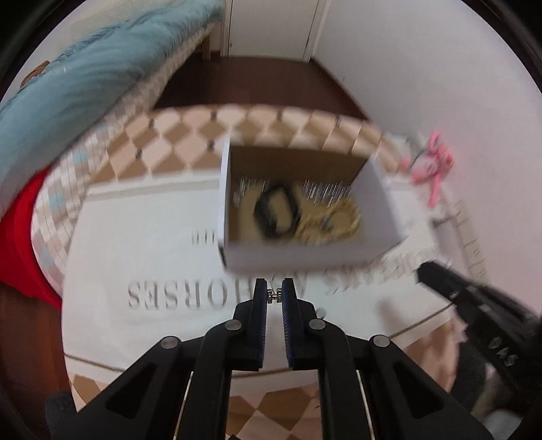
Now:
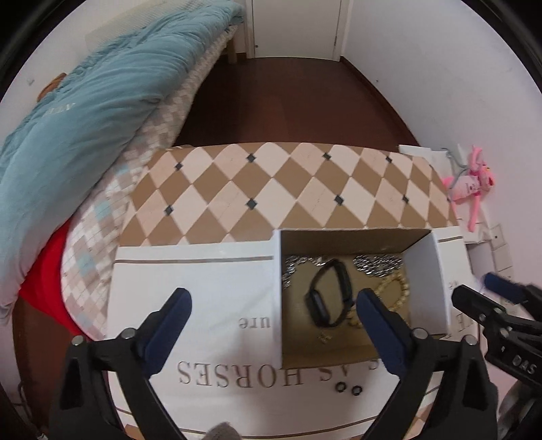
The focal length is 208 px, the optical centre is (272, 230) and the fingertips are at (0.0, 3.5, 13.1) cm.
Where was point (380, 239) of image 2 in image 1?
[324, 164]
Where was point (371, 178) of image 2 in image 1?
[321, 130]
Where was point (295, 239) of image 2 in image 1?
[243, 156]
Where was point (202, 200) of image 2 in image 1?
[168, 145]
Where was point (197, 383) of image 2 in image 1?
[145, 306]
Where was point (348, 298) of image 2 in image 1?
[295, 212]
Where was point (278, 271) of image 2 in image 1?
[226, 174]
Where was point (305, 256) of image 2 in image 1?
[254, 177]
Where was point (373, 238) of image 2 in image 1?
[318, 163]
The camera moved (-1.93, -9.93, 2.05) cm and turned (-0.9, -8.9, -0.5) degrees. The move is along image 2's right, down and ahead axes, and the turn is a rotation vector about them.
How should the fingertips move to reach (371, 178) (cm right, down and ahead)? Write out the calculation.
In image 1: (321, 130)
Lens distortion: too large to triangulate
Estimated depth ≈ 29.9 cm
Right of the camera ≈ 15.8 cm
Down from the camera ≈ -8.2 cm
Offset = (right, down, depth) − fingertips = (15.8, -8.2, 29.9) − (0.0, 3.5, 13.1) = (15.8, -11.7, 16.8) cm
If I closed now, would that point be between the fingertips? no
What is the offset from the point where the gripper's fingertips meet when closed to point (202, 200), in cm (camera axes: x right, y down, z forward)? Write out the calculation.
In image 1: (168, 145)
Lens distortion: too large to triangulate
Estimated depth ≈ 28.0 cm
Right of the camera ≈ -9.8 cm
Down from the camera ≈ -4.1 cm
Offset = (right, down, depth) − fingertips = (-9.8, -4.1, 28.0) − (0.0, 3.5, 13.1) = (-9.8, -7.6, 14.9) cm
If I closed now, would that point be between the fingertips? no
